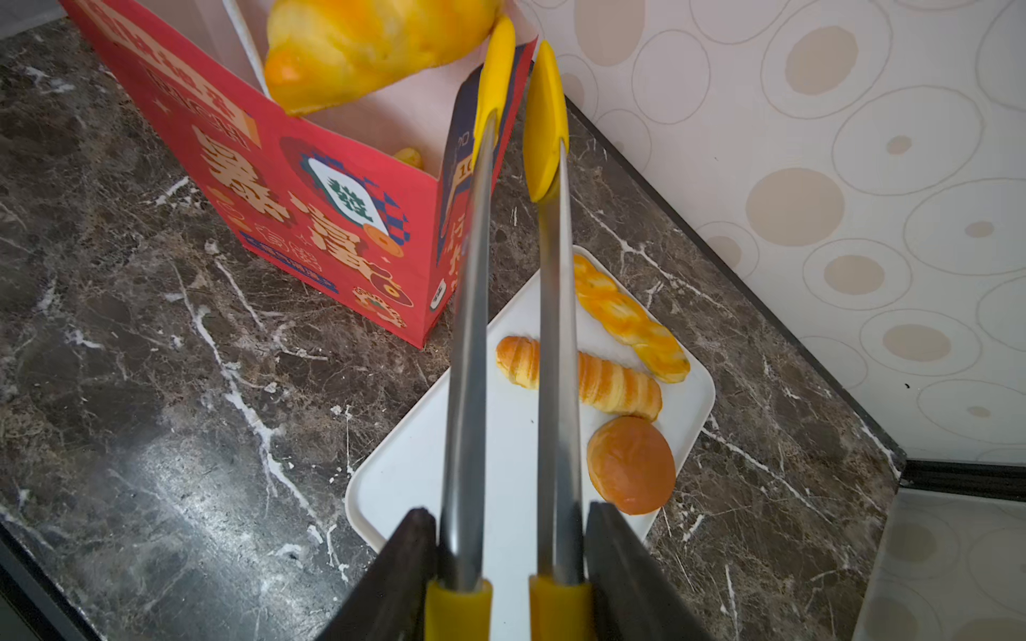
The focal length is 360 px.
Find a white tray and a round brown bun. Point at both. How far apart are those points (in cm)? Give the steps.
White tray: pixel (397, 482), depth ≈ 34.9 cm
Round brown bun: pixel (632, 470), depth ≈ 37.0 cm
Gap across the image ≈ 23.6 cm
Depth gap = 37.0 - 34.9 = 2.1 cm
Straight-line distance = √(gap across the image² + depth gap²) = √(23.6² + 2.1²) = 23.7 cm
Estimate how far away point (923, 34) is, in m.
0.307
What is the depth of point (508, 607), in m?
0.346
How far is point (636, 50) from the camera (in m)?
0.471
